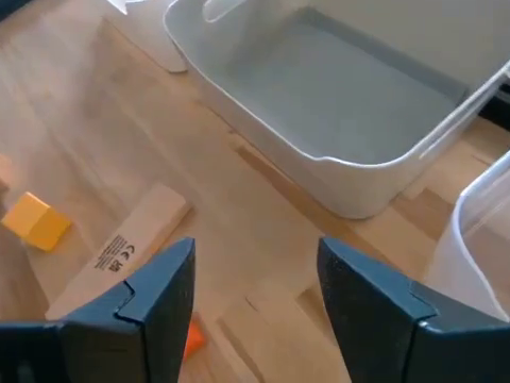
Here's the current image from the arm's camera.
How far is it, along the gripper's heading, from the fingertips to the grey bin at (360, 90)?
The gripper's remaining advance to be level with the grey bin at (360, 90) is 19.1 cm.
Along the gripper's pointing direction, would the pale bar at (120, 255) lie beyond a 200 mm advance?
no
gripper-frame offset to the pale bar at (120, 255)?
The TCP reaches the pale bar at (120, 255) after a tool-frame translation of 8.6 cm left, 7.0 cm down and 11.5 cm forward.
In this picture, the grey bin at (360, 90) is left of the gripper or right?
Measured against the claw, the grey bin at (360, 90) lies right.
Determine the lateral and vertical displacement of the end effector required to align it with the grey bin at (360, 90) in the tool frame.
To center the grey bin at (360, 90) on the tool axis, the gripper moves 9.6 cm right and 3.5 cm up.
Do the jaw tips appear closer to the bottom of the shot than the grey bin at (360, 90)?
Yes.
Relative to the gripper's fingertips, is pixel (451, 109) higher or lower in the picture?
Pixel (451, 109) is higher in the picture.
